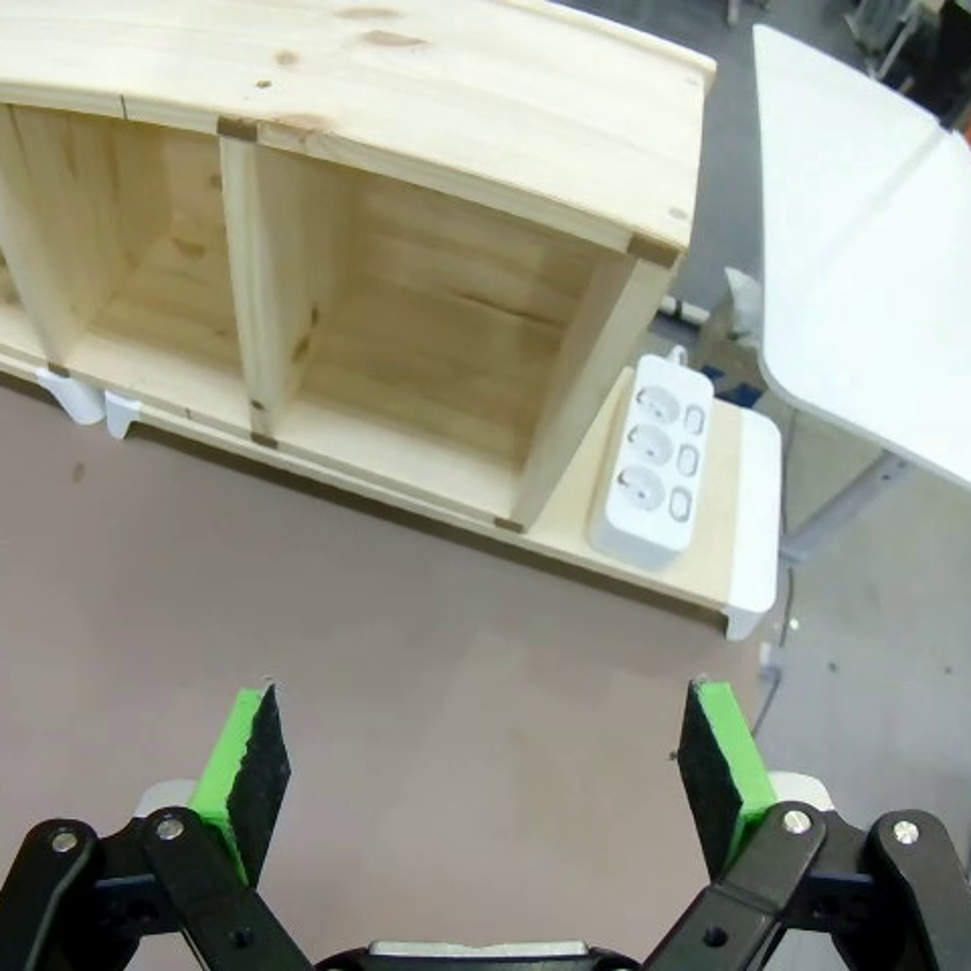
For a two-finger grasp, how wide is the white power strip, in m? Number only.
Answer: 0.068
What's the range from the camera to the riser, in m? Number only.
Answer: 0.549
